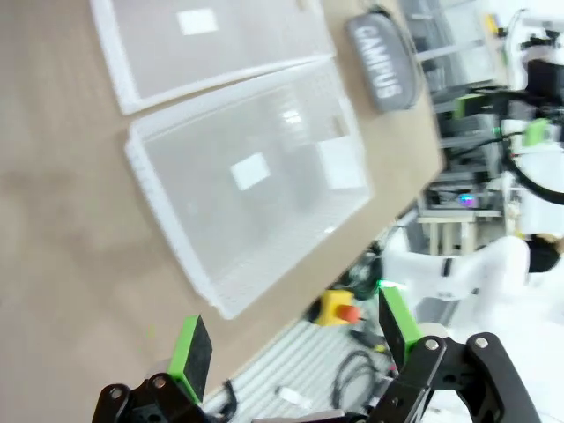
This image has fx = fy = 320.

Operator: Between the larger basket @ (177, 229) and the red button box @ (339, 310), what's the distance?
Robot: Measured point to point, the larger basket @ (177, 229) and the red button box @ (339, 310) are 46.9 centimetres apart.
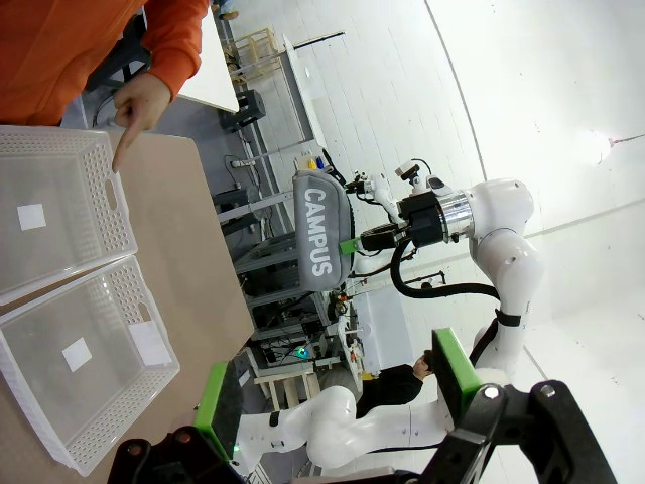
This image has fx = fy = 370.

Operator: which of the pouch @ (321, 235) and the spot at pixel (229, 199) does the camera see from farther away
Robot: Ranking the pouch @ (321, 235) and the spot at pixel (229, 199) by depth, the farther comes out as the spot at pixel (229, 199).
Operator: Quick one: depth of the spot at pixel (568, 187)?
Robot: The scene depth at the spot at pixel (568, 187) is 381.0 centimetres.
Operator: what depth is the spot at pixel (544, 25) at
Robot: Looking through the camera, the spot at pixel (544, 25) is about 337.5 centimetres away.
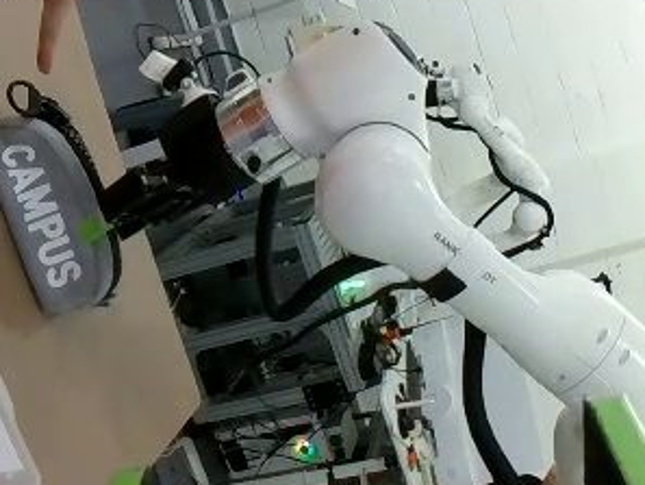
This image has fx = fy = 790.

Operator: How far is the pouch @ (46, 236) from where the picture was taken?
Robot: The distance between the lens and the pouch @ (46, 236) is 76.1 centimetres.
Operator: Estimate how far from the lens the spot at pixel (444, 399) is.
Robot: The spot at pixel (444, 399) is at a depth of 261.1 centimetres.
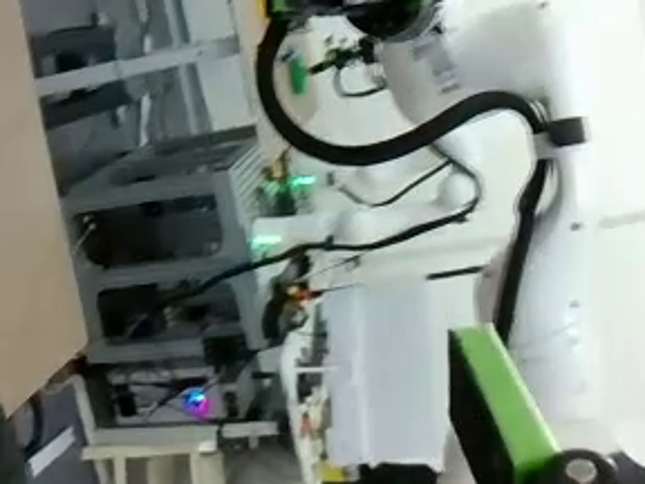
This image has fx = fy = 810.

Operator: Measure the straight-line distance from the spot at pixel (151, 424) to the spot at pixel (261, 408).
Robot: In the real scene, the spot at pixel (151, 424) and the spot at pixel (261, 408) are separated by 40.8 centimetres, point to point.
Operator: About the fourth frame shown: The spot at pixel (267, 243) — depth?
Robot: The scene depth at the spot at pixel (267, 243) is 253.8 centimetres.
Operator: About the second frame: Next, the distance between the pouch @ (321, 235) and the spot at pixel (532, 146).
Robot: The direct distance between the pouch @ (321, 235) and the spot at pixel (532, 146) works out to 426.3 centimetres.
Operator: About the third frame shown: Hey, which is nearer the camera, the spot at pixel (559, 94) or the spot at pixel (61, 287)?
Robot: Of the two, the spot at pixel (559, 94) and the spot at pixel (61, 287), the one nearest the camera is the spot at pixel (61, 287).
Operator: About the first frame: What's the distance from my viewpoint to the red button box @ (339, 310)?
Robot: Measured from the camera, the red button box @ (339, 310) is 64.9 centimetres away.
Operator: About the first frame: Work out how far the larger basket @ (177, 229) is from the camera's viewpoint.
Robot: Along the camera's viewing axis, the larger basket @ (177, 229) is 27.8 centimetres out.
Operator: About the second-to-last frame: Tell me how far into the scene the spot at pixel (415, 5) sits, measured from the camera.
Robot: From the lens, the spot at pixel (415, 5) is about 422.0 centimetres away.
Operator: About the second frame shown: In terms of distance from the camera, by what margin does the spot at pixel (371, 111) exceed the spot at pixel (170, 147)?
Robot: Relative to the camera, the spot at pixel (371, 111) is deeper than the spot at pixel (170, 147) by 326.7 centimetres.
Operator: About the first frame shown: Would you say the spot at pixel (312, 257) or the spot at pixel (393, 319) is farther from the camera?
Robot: Between the spot at pixel (312, 257) and the spot at pixel (393, 319), the greater distance from the camera belongs to the spot at pixel (312, 257).
